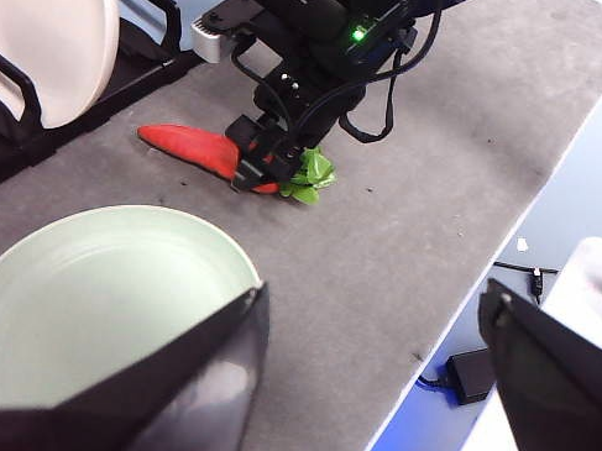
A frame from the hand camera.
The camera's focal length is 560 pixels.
* **end effector tip to the rack at (10,145) distance:** 44.8 cm
